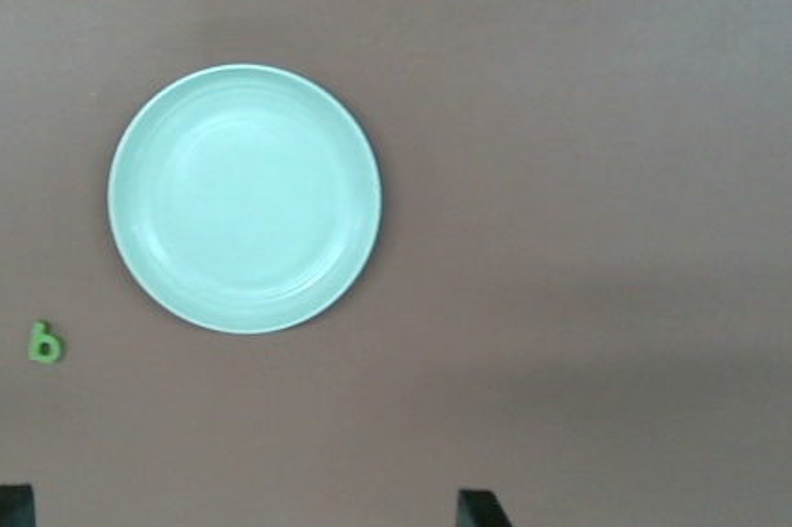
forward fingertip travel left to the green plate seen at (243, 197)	39.0 centimetres
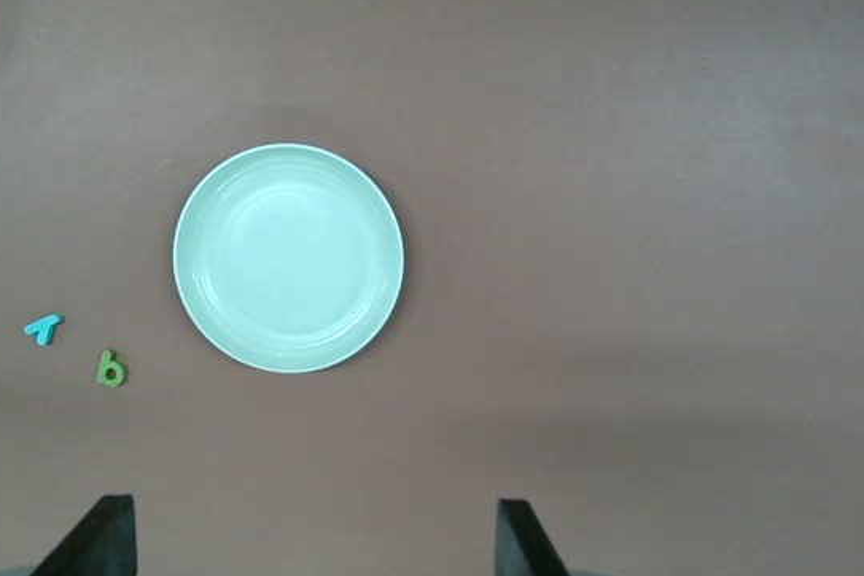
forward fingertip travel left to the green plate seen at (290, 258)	39.3 centimetres
